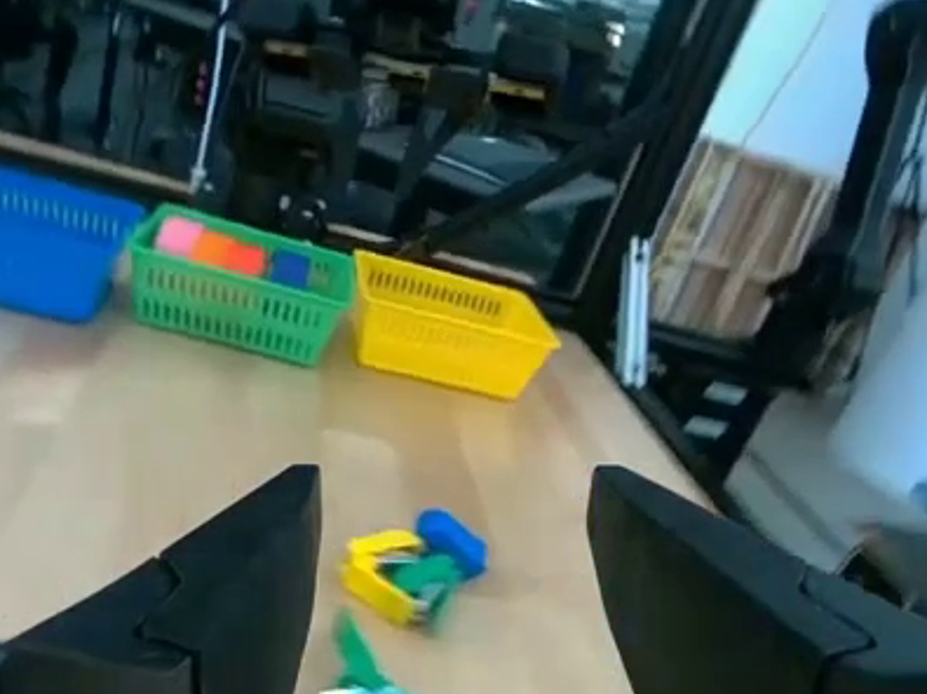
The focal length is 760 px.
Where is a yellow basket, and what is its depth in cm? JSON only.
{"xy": [451, 331], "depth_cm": 54.4}
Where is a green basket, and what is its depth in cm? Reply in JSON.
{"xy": [205, 301], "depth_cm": 50.3}
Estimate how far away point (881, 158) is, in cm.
75.1
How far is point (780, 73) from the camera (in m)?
2.754
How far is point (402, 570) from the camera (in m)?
0.340
